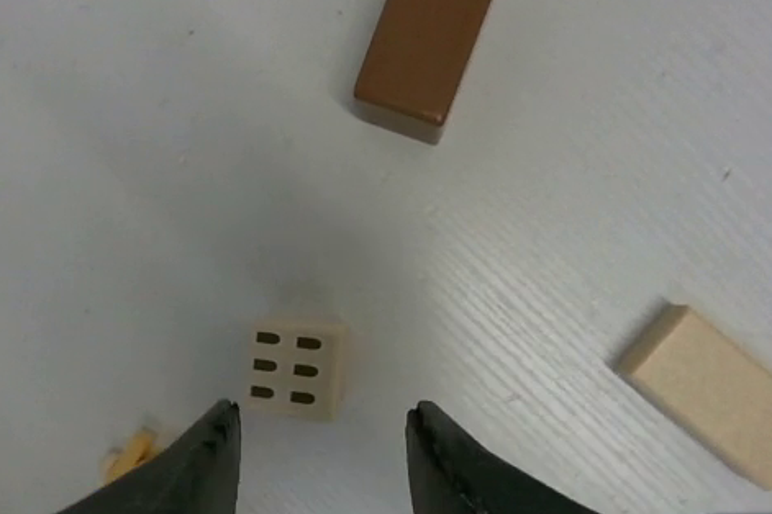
Looking from the camera, where would a wedge on the dark reddish-brown block at pixel (433, 25) stop it from drifting sideways into the plain tan block at pixel (723, 396), right or left? -> right
To slide the plain tan block at pixel (723, 396) horizontally in the image until it touches the dark reddish-brown block at pixel (433, 25), which way does the plain tan block at pixel (723, 396) move, right or left? -> left
